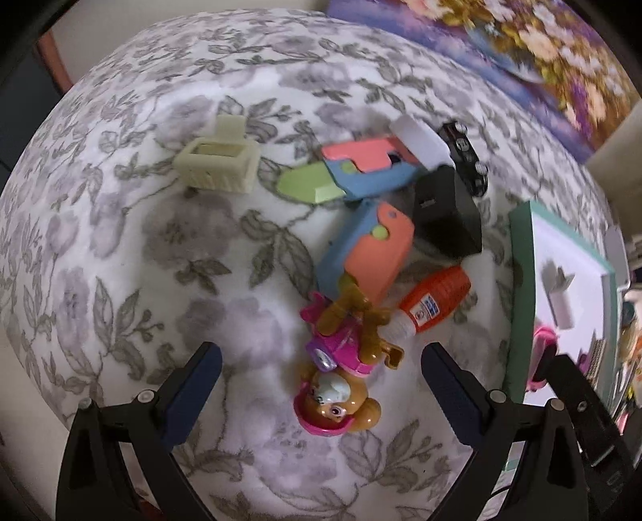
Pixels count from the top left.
how far away is the orange glue bottle at column 431, row 301 from the camera in this shot
I need it in meters.
0.135
Is the spot at column 189, row 349 or the black toy car at column 466, row 156 the nearer one?
spot at column 189, row 349
How far into the scene is the black charger at column 445, row 217, counting from the camera (meters)?
0.124
How far does the spot at column 162, row 91 lie from the point of view of this shot (meters)?
0.176
